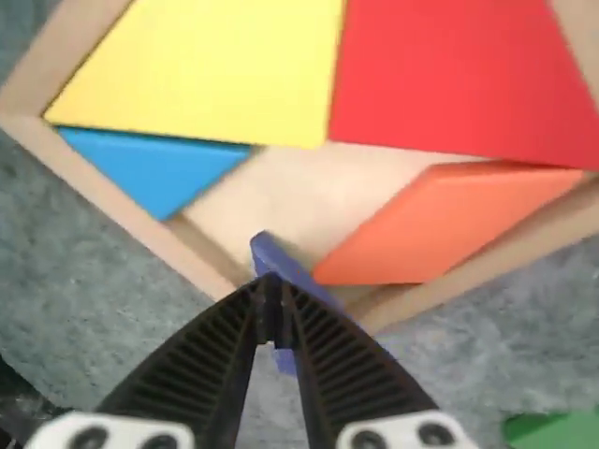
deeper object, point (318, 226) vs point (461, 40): Point (318, 226).
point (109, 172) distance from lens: 0.12 meters.
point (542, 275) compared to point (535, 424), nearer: Point (542, 275).
